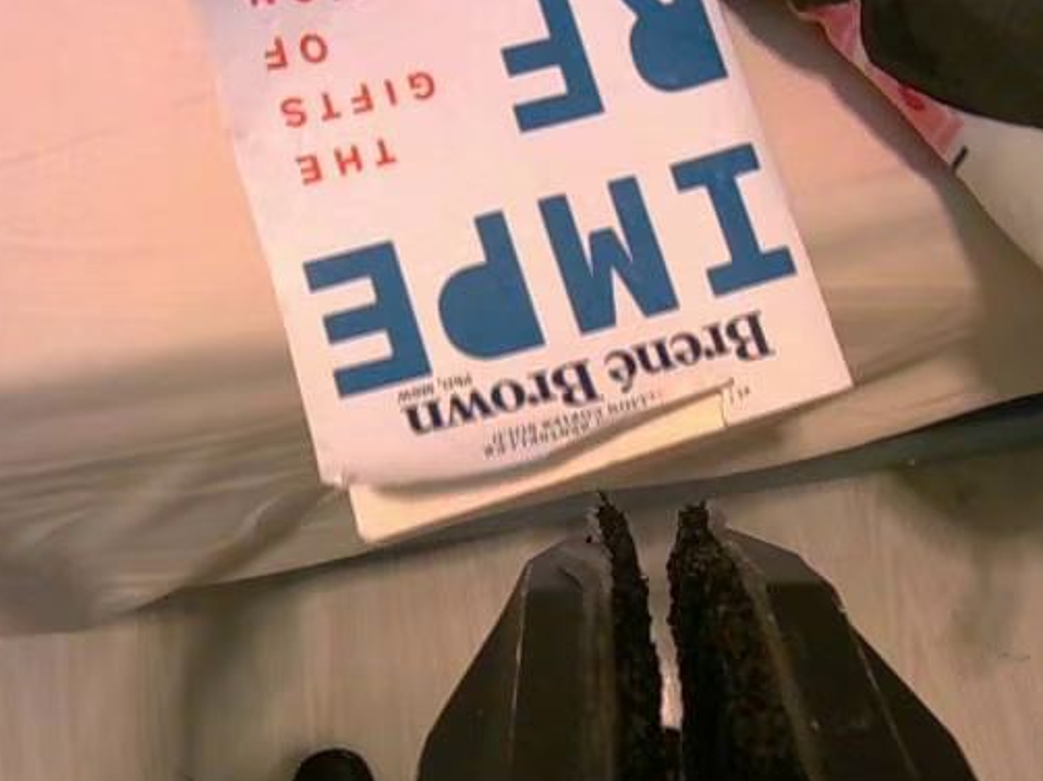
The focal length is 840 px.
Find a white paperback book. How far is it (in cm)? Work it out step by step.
Location: (536, 253)
Edges: (273, 272), (759, 134)
Apparent span = √((759 - 273)² + (272 - 134)²) = 505 px
Actual span ≈ 14.7 cm
Distance = focal length · actual span / apparent span = 840 · 14.7 / 505 = 24.5 cm
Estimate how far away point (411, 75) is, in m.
0.236
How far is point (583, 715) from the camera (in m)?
0.066
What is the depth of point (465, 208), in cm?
23.7
